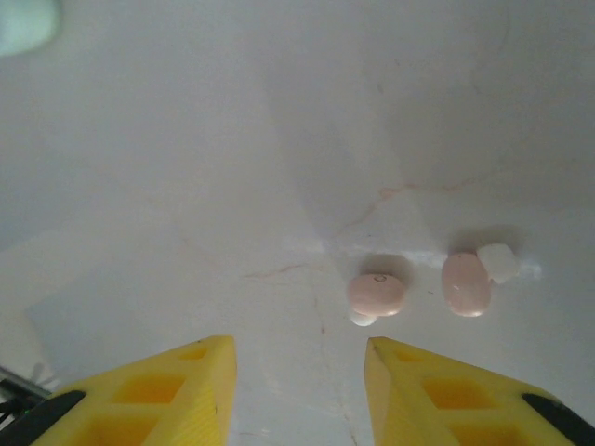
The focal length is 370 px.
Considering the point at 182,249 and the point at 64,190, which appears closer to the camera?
the point at 182,249

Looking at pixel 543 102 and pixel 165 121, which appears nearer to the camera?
pixel 543 102

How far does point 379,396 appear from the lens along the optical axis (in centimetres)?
8.0

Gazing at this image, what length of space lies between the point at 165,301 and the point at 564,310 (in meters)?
0.196

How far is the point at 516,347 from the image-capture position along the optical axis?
0.128 m

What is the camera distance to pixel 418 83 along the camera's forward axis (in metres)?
0.106

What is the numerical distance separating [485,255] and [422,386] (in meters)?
0.063

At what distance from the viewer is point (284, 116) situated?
130 mm

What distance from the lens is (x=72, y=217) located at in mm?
227

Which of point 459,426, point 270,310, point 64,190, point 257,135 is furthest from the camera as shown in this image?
point 64,190

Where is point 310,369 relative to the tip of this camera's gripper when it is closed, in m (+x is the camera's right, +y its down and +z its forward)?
(0.006, 0.041, 0.091)

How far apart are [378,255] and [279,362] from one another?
9.4cm

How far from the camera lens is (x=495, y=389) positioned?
64 millimetres

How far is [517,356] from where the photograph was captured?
0.424 feet

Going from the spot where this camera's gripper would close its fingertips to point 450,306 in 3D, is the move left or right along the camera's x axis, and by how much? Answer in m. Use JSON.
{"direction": "right", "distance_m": 0.050}

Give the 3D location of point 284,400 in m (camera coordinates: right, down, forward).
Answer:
(-0.007, 0.101, 0.208)

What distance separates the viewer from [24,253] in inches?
11.19

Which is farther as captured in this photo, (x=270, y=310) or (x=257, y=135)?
(x=270, y=310)

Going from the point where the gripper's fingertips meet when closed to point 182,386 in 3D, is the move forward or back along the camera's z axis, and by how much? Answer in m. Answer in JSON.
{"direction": "back", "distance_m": 0.028}

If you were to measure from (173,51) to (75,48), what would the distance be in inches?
2.28

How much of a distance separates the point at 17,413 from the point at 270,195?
21.40 inches

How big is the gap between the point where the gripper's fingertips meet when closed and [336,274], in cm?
6.0

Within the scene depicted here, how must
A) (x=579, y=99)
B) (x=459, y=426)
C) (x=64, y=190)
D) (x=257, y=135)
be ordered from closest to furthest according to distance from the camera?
(x=459, y=426) → (x=579, y=99) → (x=257, y=135) → (x=64, y=190)

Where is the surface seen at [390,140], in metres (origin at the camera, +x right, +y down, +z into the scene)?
(0.030, -0.026, 0.117)

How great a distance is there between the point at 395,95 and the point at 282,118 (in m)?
0.041

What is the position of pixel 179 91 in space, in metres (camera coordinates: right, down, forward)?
(-0.046, -0.053, 0.146)

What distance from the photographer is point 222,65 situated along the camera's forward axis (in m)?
0.132
